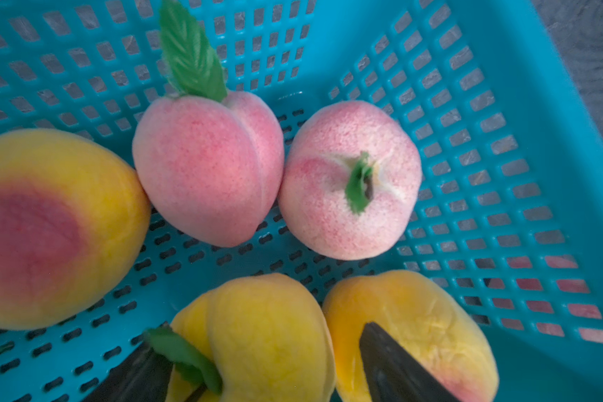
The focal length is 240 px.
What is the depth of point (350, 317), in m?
0.116
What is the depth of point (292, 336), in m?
0.088
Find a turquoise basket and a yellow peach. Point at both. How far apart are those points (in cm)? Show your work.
Turquoise basket: pixel (479, 169), depth ≈ 11.5 cm
Yellow peach: pixel (252, 344), depth ≈ 8.5 cm
Difference across the image ≈ 12.5 cm
Depth difference = 11.5 − 8.5 = 3.0 cm
Straight-line distance = √(difference across the image² + depth difference²) = √(12.5² + 3.0²) = 12.9 cm
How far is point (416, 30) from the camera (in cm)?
11.8
